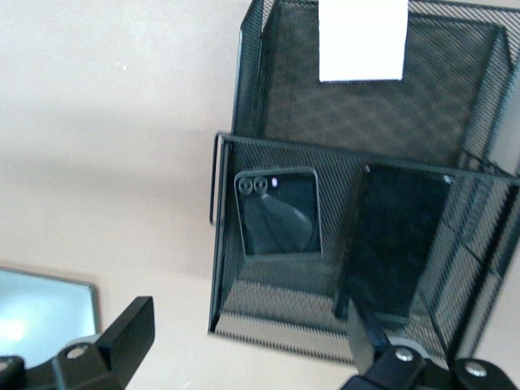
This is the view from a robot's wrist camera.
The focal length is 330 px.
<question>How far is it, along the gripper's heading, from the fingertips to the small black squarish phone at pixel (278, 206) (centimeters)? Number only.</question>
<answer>14.2</answer>
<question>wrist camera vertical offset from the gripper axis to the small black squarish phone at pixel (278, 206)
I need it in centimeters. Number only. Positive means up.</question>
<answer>2.5</answer>
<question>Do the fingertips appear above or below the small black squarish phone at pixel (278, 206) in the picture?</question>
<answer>below</answer>
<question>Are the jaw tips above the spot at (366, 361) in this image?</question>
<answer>yes</answer>
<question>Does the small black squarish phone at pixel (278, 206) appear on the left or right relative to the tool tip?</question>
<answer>right</answer>
